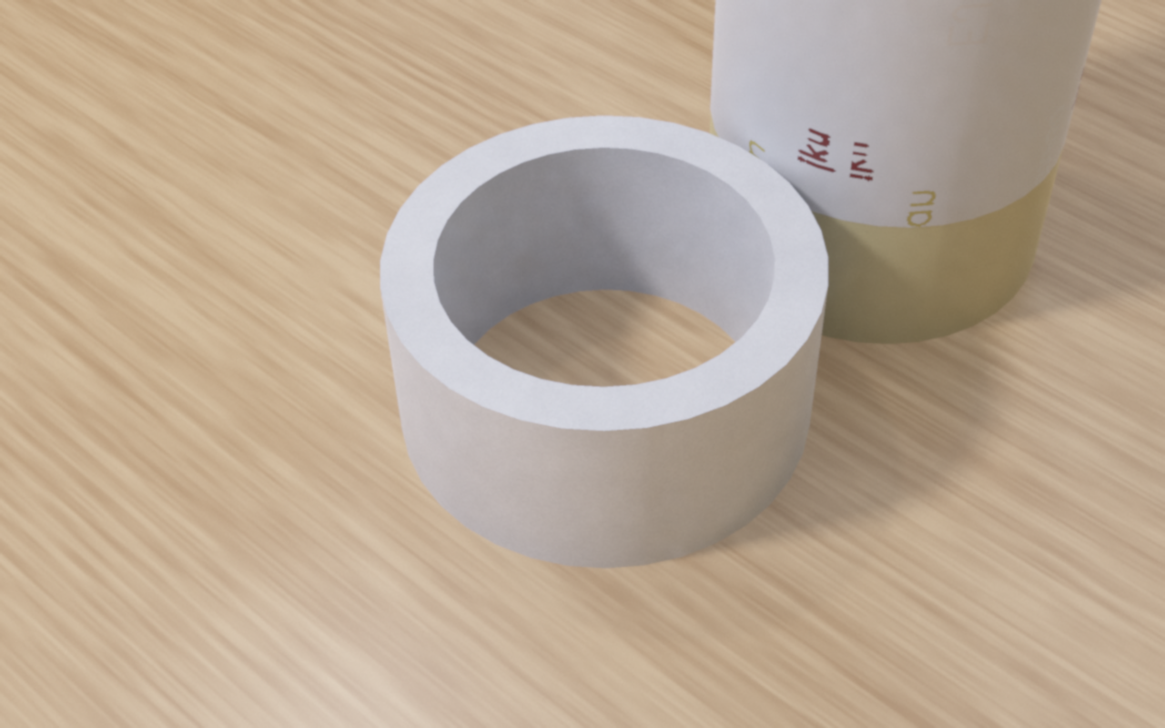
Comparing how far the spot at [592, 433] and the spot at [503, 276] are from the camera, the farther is the spot at [503, 276].
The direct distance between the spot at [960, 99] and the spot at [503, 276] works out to 12.0 cm.
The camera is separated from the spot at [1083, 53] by 37.4 cm.
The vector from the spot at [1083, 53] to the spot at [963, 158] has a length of 3.7 cm.
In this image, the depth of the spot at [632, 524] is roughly 35.9 cm.
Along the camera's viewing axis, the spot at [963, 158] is 37.0 cm out.
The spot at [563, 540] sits 36.4 cm from the camera.
